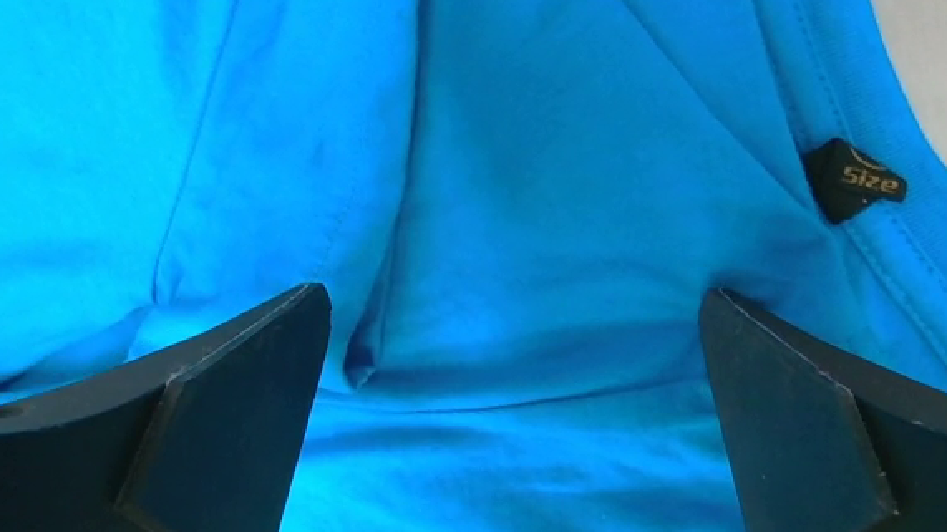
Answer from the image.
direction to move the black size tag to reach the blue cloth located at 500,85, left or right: left
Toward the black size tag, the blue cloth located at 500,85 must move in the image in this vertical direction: down.
